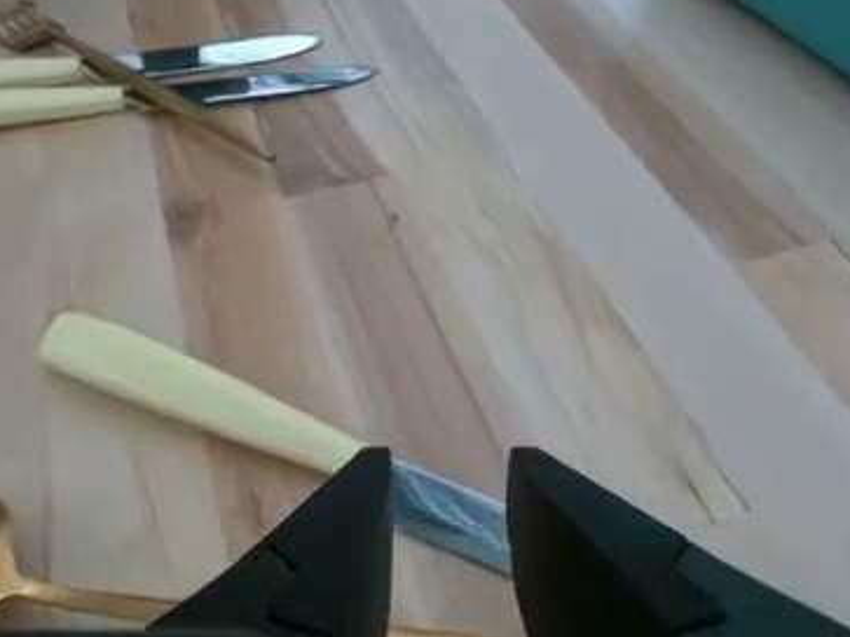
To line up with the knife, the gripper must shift left.
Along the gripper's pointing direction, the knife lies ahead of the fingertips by 0.10 metres.
